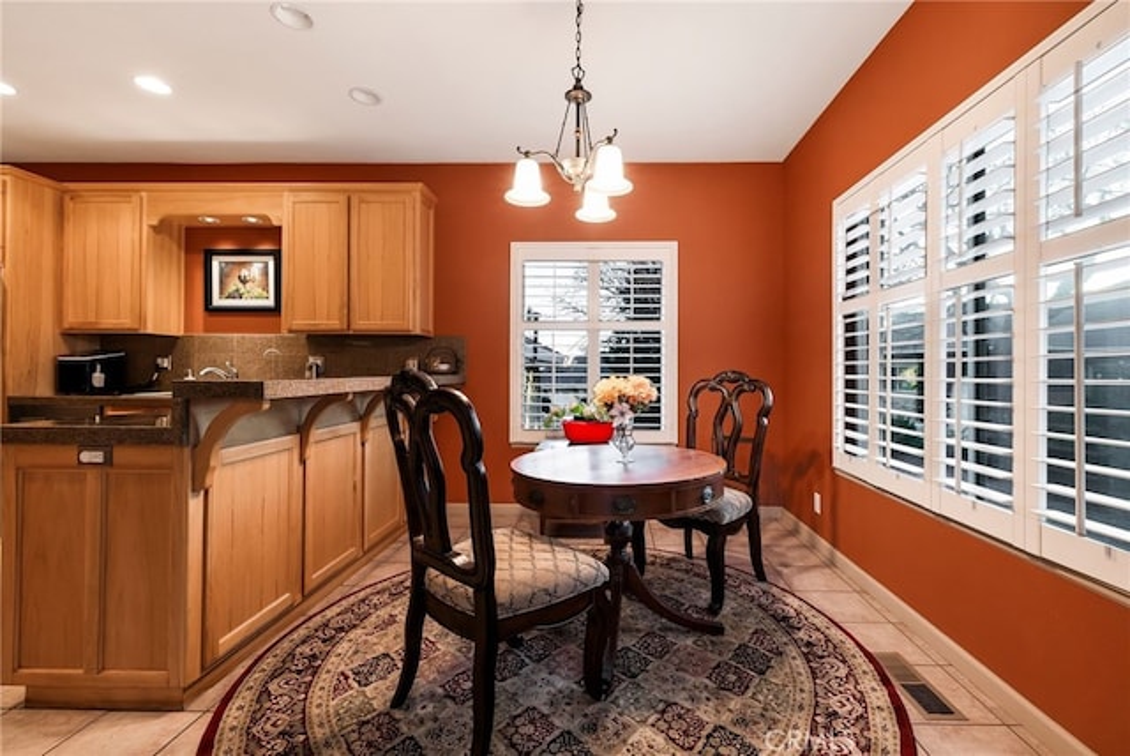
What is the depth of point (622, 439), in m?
2.04
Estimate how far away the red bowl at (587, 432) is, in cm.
254.1
